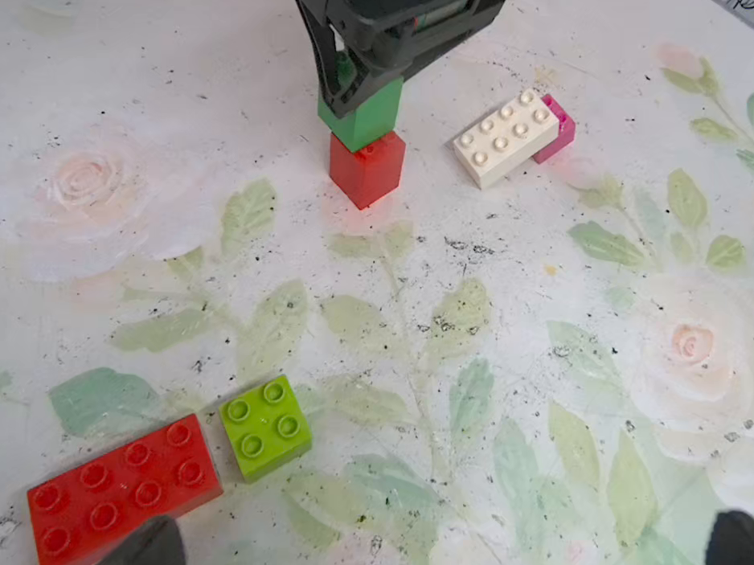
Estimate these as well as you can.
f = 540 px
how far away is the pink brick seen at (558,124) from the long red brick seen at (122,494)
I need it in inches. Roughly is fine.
I'd say 12 in.
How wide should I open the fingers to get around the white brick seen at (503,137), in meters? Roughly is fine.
My estimate is 0.04 m.
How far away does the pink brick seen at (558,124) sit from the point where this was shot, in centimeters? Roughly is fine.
I'd estimate 35 cm.
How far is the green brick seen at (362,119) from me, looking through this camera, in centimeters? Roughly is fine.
The depth is 29 cm.
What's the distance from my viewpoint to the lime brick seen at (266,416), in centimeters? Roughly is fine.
Approximately 24 cm.
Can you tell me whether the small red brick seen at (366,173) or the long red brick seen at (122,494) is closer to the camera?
Going with the long red brick.
